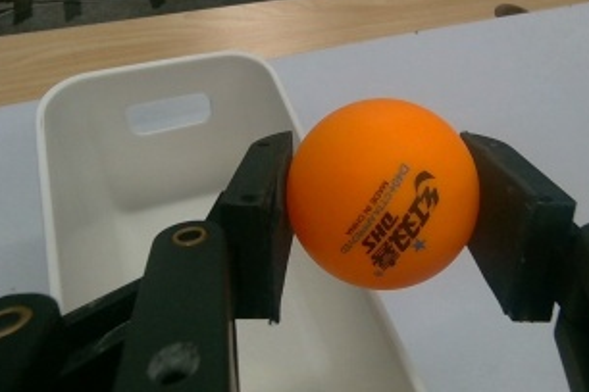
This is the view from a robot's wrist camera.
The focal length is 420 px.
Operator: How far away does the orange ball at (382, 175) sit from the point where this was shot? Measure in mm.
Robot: Roughly 81 mm
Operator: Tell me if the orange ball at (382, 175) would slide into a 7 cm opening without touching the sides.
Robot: Yes
